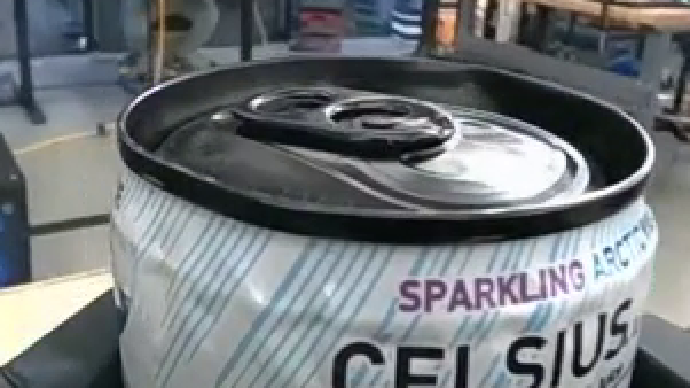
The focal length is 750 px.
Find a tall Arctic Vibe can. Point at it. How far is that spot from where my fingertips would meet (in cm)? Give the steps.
Where the fingertips would meet: pixel (374, 313), depth ≈ 10.9 cm
Tall Arctic Vibe can: pixel (386, 233), depth ≈ 5.9 cm
Forward = object depth - fingertip depth = 5.9 - 10.9 = -5.0 cm
Right of the fingertips ≈ -0.4 cm
Down from the fingertips ≈ -1.5 cm
Total distance = sqrt(forward^2 + right^2 + down^2) = sqrt((-5.0)^2 + (-0.4)^2 + (-1.5)^2) = 5.2 cm
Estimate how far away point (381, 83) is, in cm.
9.3
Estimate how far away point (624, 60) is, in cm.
324.4
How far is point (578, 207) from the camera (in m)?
0.063
